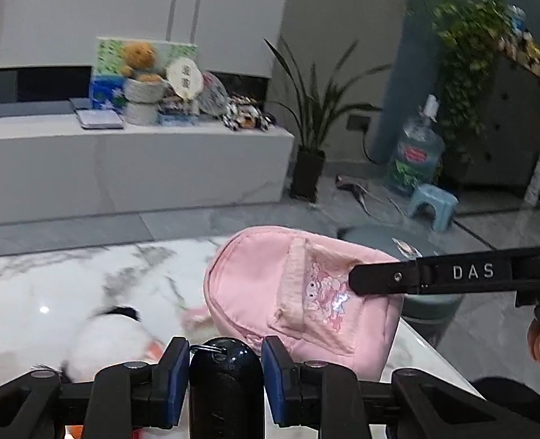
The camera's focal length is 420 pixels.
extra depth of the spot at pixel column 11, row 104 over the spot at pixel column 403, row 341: 2.6ft
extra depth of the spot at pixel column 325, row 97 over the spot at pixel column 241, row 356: 5.2ft
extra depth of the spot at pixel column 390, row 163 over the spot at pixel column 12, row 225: 3.6ft
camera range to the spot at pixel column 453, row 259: 0.6ft
